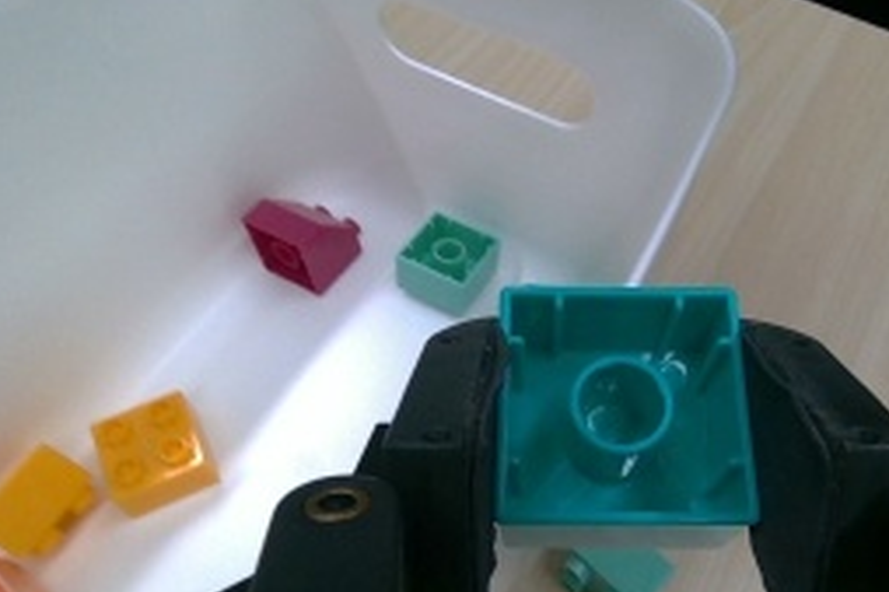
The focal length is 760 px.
Q1. Suppose you trimmed away the left half of the picture. Would most of the teal toy brick at x=617, y=579 remain?
1: no
2: yes
A1. 2

Q2. Picture a shutter sliding up over the image from the bottom. Which gets covered first: the teal square plastic brick at x=446, y=257 or the teal toy brick at x=617, y=579?
1: the teal square plastic brick
2: the teal toy brick
A2. 2

Q3. Would swinging the camera left bring the teal toy brick at x=617, y=579 closer to the middle of the image?
1: yes
2: no
A3. 2

